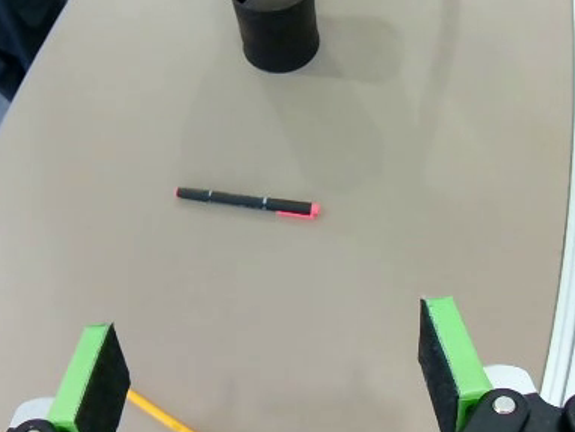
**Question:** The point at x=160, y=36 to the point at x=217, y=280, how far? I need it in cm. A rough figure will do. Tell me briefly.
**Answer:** 29 cm or so.

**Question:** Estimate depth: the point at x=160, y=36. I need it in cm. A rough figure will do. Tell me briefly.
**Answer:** 58 cm, roughly.

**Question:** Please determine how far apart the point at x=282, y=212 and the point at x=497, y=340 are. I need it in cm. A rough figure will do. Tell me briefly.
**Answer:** I'd say 22 cm.

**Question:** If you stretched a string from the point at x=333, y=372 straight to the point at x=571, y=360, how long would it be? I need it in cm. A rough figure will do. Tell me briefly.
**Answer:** Looks like 30 cm.

